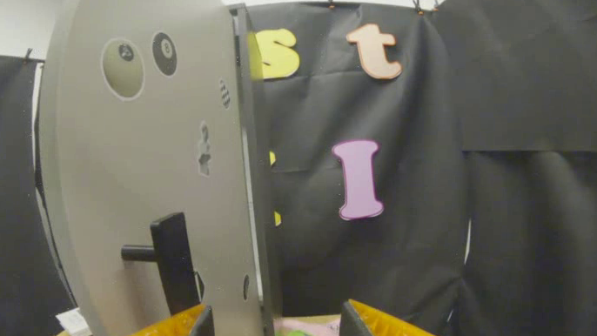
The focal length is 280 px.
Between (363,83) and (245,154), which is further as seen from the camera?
(363,83)

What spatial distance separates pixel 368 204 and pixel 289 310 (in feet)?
1.871

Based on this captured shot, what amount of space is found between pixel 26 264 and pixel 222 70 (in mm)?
1273

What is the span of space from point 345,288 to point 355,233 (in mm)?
269

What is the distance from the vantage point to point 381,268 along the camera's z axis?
101.8 cm

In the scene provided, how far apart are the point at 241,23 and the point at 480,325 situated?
1301 millimetres

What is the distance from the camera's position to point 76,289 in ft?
0.350

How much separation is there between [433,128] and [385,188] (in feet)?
1.117

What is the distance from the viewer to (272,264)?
0.515 m

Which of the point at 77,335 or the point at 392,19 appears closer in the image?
the point at 77,335

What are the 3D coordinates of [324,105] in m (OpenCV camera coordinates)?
(0.096, -0.262, 1.021)

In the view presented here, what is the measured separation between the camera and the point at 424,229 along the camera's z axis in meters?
1.014

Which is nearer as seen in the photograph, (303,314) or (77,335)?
(77,335)

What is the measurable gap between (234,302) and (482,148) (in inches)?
38.71

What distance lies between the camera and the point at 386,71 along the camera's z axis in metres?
1.027

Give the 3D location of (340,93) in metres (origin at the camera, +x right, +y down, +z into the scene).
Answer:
(0.159, -0.317, 1.020)

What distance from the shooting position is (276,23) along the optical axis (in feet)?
3.410

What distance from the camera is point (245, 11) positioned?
459mm

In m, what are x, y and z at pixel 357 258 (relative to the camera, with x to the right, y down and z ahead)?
(0.233, 0.383, 1.015)

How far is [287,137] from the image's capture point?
1.025 metres

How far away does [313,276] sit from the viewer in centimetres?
101.0
